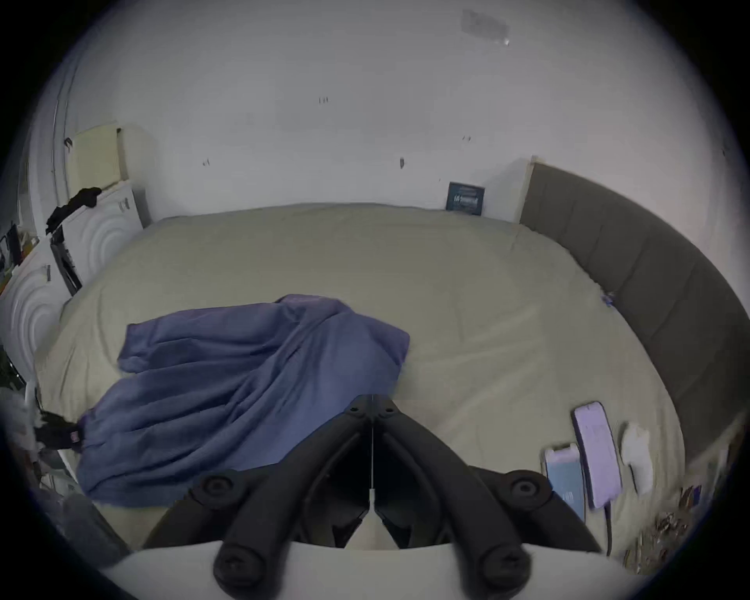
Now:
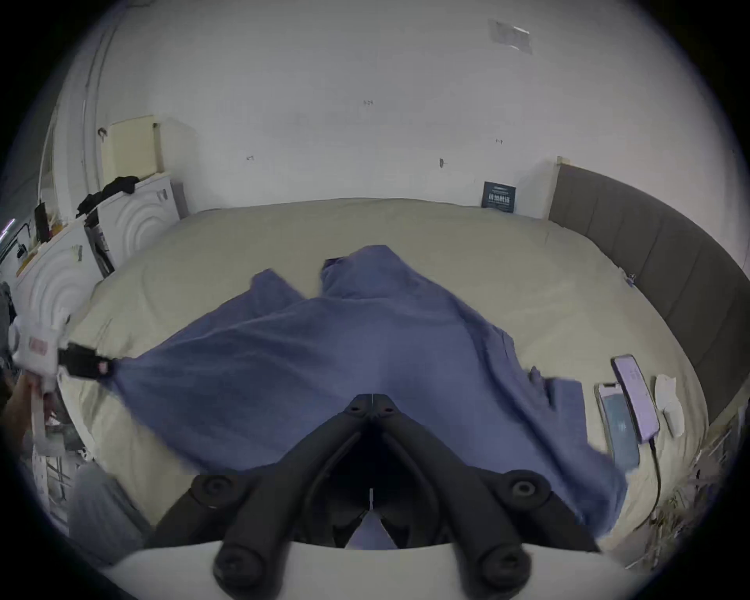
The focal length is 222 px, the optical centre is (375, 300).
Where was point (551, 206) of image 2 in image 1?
[523, 207]
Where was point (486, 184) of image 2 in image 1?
[452, 185]
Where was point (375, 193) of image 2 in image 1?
[332, 198]
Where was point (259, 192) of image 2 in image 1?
[217, 199]
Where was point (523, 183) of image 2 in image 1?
[493, 182]
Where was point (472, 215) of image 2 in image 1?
[434, 222]
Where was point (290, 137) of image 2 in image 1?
[245, 141]
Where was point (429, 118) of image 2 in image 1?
[390, 115]
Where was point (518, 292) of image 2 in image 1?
[461, 329]
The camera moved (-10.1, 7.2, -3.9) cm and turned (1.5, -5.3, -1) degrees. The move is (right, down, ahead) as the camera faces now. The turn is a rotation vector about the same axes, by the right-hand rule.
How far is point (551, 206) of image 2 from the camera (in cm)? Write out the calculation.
Same point in image 1: (523, 207)
Lens distortion: too large to triangulate
Estimated depth ≈ 79.0 cm
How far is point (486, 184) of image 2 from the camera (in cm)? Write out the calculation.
Same point in image 1: (452, 185)
Lens distortion: too large to triangulate
Estimated depth ≈ 88.8 cm
